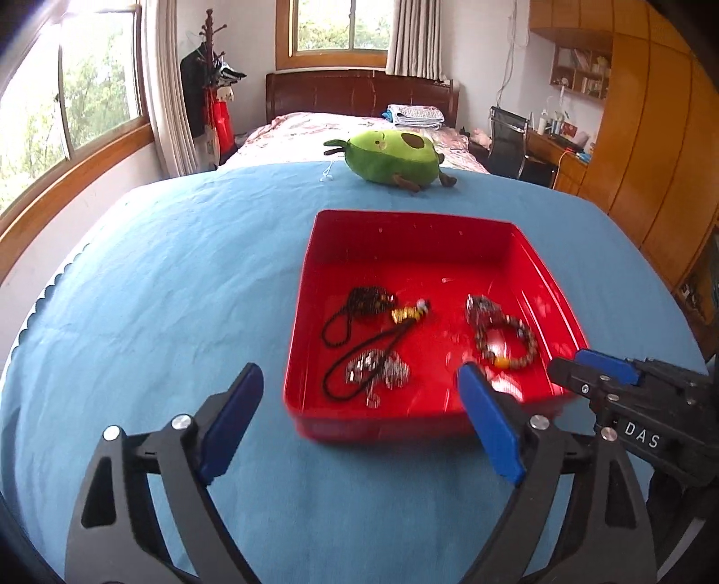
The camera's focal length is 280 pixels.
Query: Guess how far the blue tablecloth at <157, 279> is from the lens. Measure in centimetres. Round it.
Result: 30cm
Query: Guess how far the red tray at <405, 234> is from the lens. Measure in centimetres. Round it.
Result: 32cm
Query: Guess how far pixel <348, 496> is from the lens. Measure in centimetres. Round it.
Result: 16cm
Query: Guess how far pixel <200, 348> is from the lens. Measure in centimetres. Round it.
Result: 24cm
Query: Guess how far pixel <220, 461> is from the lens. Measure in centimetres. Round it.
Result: 7cm
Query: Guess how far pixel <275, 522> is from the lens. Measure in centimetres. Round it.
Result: 14cm
